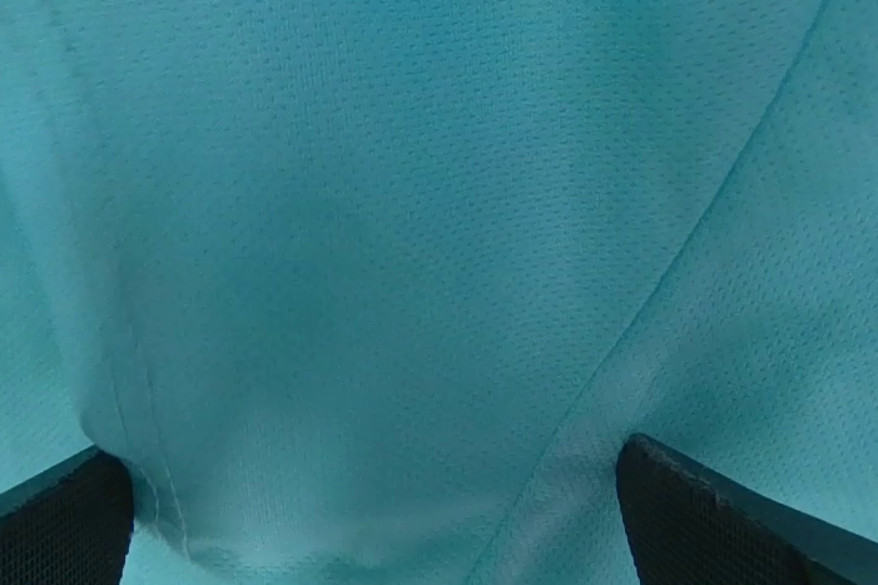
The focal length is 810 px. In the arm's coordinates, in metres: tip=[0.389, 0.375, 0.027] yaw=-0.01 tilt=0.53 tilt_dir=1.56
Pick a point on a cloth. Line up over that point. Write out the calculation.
Cloth: pixel (336, 202)
Where the gripper would land: (380, 441)
Offset right in the image ≈ -0.006 m
Offset up in the image ≈ 0.044 m
Image right, in the arm's axes = (cos(yaw), sin(yaw)) = (cos(-0.01), sin(-0.01)) = (1.000, -0.010)
Image up, in the arm's axes = (-sin(yaw), cos(yaw)) = (0.010, 1.000)
Move = offset right × image right + offset up × image up = -0.006 × (1.000, -0.010) + 0.044 × (0.010, 1.000) = (-0.006, 0.044) m
Goal = tip + move = (0.389, 0.375) + (-0.006, 0.044) = (0.383, 0.419) m
Distance to move = √((-0.006)² + 0.044²) = 0.044 m
Lined up to begin with (within 0.02 m)? 0.044 ≥ 0.02, so no
